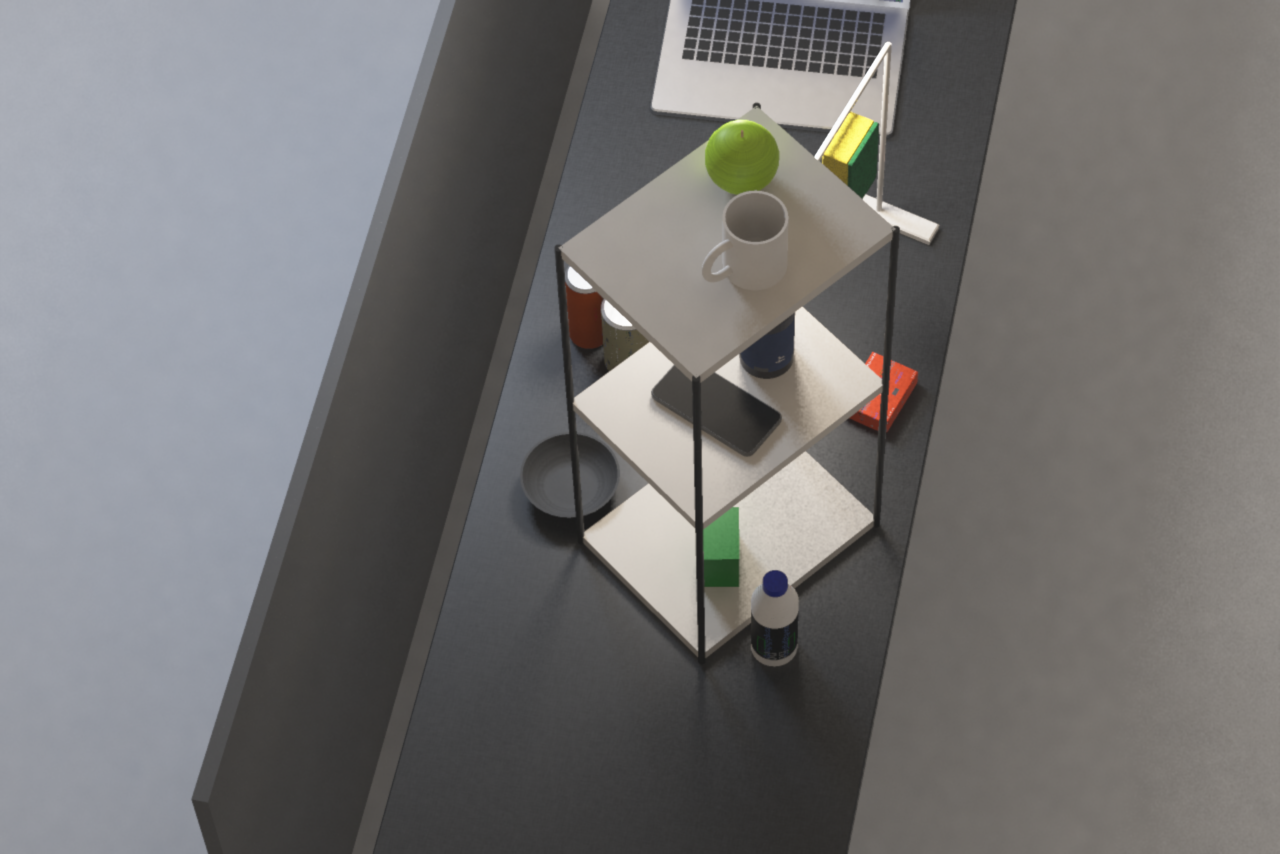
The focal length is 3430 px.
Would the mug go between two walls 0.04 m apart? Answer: no
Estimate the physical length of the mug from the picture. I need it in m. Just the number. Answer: 0.10
